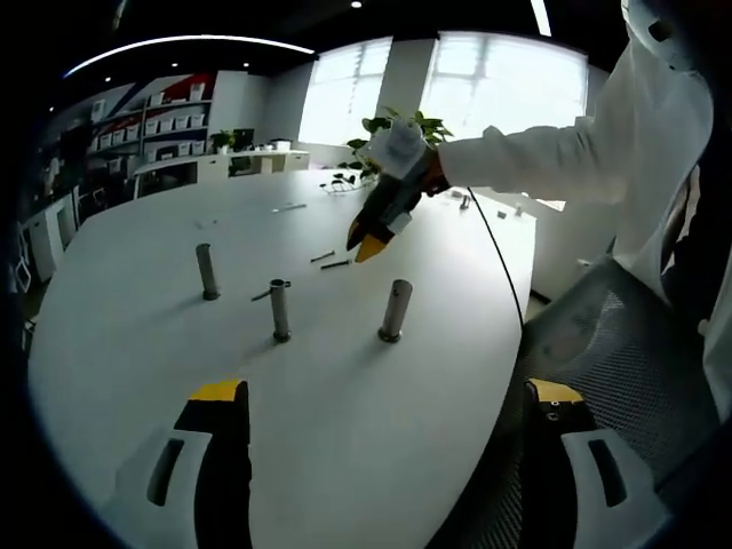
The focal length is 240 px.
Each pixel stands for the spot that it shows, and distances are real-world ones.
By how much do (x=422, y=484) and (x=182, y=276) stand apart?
14.61 inches

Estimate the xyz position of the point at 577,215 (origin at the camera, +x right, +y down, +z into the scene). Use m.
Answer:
(1.819, -0.593, 1.639)

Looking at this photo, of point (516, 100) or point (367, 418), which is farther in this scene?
point (516, 100)

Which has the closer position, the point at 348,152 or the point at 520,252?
the point at 520,252

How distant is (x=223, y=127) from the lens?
11.462 feet

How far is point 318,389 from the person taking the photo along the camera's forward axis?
182mm

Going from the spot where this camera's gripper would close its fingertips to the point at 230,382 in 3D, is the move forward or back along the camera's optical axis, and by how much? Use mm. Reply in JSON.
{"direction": "back", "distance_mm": 24}

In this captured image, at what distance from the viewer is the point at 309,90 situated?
125.93 inches

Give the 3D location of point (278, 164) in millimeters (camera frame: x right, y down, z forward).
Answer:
(-1463, -1651, 2962)

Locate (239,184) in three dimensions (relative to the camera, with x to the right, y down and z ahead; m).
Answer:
(-0.536, -0.360, 0.755)

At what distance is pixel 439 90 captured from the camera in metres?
2.05

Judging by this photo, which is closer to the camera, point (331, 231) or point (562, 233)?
point (331, 231)

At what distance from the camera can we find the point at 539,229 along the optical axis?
6.313 feet

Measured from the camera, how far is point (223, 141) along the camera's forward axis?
2.29 meters

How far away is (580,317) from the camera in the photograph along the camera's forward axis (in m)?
0.23

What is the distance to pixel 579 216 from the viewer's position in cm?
162.5

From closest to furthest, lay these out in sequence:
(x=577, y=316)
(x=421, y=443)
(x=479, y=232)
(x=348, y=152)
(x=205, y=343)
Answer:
(x=421, y=443)
(x=205, y=343)
(x=577, y=316)
(x=479, y=232)
(x=348, y=152)

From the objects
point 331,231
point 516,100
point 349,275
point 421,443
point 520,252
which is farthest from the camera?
point 516,100

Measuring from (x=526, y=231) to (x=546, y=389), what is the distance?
111.7 centimetres

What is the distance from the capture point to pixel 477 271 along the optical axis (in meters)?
0.45

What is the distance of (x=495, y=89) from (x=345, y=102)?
7.223 feet

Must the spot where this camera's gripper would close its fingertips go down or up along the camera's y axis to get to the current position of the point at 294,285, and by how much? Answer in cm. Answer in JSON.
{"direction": "up", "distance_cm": 5.1}

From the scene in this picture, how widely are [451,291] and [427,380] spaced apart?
18.2 cm

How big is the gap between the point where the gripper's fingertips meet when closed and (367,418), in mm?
74

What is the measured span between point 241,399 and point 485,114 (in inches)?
108.20

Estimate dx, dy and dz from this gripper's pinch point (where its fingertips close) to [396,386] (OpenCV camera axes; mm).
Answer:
(10, 36, 85)

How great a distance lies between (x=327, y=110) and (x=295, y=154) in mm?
1067
